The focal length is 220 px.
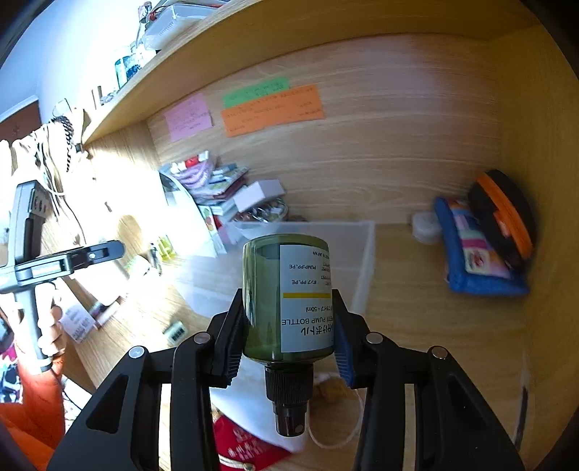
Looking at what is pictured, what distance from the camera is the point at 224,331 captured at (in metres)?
0.080

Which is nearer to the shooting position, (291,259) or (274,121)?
(291,259)

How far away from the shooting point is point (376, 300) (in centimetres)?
27.4

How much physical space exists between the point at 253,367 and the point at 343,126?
371 mm

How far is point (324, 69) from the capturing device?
0.285m

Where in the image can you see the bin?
[358, 254]

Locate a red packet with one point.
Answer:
[245, 445]

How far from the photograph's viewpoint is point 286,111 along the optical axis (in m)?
0.357

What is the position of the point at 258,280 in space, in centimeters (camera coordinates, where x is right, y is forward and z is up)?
(-1.2, 9.3, -1.6)

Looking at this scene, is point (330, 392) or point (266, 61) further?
point (266, 61)

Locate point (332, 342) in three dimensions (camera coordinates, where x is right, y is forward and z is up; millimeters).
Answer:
(20, 89, -44)

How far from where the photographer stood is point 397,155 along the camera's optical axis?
329mm

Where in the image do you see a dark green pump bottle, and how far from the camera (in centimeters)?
(287, 297), 8.7 centimeters

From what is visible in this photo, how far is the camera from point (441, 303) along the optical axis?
23.4cm

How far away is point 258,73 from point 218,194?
240 mm

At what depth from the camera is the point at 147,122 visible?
1.550ft

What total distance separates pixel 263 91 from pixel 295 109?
7.2cm

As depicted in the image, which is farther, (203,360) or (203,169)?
(203,169)

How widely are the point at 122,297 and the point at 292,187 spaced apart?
467mm

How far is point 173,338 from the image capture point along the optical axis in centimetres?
27.5
